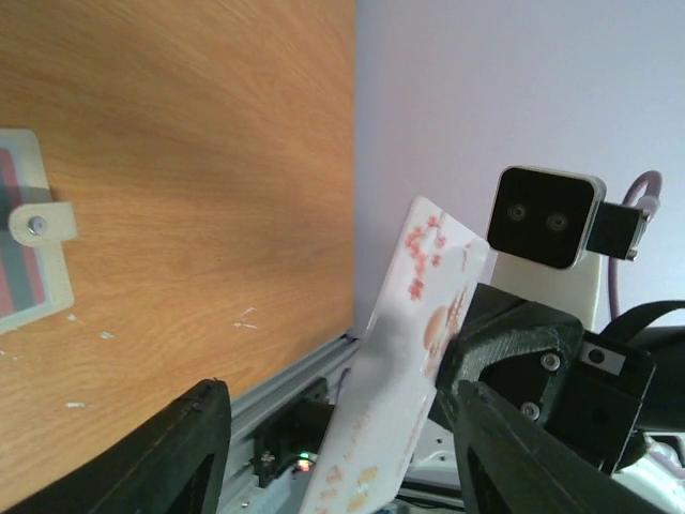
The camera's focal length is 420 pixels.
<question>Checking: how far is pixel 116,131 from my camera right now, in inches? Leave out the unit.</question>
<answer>11.3</answer>
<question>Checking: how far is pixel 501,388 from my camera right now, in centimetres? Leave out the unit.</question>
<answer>17.2</answer>
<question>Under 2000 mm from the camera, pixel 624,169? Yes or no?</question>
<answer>yes</answer>
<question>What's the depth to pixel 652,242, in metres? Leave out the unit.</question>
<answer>0.668</answer>
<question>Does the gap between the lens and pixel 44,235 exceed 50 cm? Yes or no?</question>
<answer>no</answer>
